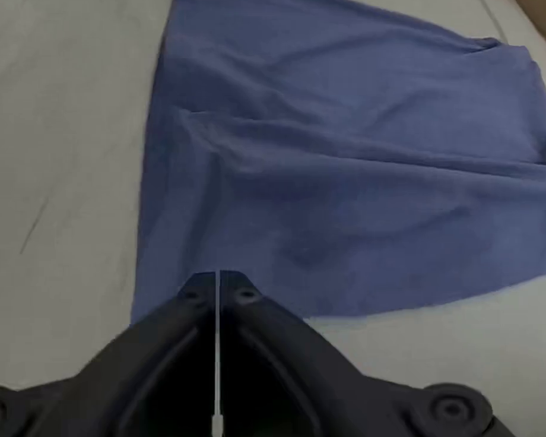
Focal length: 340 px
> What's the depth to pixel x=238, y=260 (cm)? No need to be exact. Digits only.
21
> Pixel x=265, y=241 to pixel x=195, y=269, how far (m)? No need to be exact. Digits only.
0.05
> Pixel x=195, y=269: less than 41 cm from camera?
Yes.
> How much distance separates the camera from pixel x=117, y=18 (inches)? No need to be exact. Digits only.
10
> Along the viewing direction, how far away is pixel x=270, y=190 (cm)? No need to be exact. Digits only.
23
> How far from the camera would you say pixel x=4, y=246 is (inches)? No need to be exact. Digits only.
6
